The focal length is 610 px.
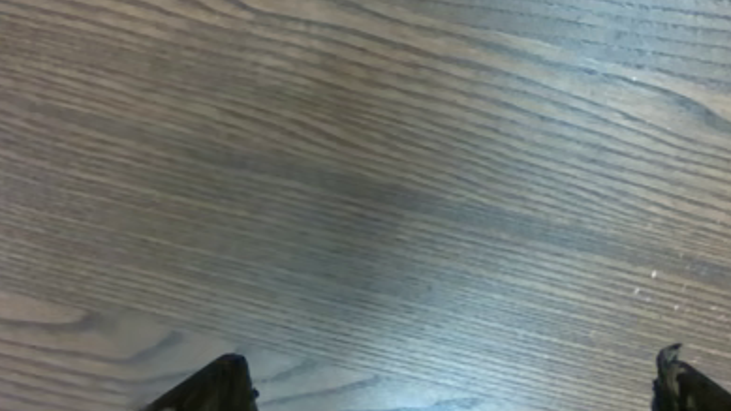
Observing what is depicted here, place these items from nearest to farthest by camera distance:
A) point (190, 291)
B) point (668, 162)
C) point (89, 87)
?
point (668, 162) → point (89, 87) → point (190, 291)

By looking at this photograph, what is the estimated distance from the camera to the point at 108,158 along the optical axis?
0.916ft

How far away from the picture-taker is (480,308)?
10.81 inches

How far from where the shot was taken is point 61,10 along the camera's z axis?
264 millimetres

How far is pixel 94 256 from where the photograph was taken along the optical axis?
29.3 cm

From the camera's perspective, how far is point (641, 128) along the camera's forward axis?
24.2 centimetres

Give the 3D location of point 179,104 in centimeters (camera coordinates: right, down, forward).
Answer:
(-7.7, -4.3, 26.8)

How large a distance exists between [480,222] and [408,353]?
0.071 m

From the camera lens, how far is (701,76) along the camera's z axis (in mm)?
233

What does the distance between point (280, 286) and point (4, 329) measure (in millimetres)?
131

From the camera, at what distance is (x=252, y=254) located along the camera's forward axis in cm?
28.2

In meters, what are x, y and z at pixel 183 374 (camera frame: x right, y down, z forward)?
(-0.083, 0.079, 0.304)

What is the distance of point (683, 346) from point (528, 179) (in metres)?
0.109

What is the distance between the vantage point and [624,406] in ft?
0.913

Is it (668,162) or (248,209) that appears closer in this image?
(668,162)

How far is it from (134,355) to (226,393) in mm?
235

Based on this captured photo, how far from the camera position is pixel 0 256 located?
30.0 centimetres

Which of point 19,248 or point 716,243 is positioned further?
point 19,248

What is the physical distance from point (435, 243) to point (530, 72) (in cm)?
8.5

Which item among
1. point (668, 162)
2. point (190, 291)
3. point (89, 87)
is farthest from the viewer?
point (190, 291)

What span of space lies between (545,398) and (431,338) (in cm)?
6.2

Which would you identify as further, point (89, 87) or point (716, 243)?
point (89, 87)

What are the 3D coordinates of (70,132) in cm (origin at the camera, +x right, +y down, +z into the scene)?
(-12.4, -3.2, 27.8)
